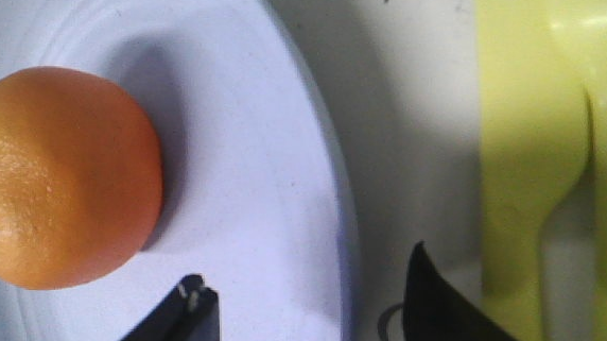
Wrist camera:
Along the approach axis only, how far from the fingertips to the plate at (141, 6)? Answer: 10.1 cm.
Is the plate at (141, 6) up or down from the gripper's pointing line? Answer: Up.
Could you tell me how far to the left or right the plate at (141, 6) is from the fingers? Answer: 6.0 cm to the left.
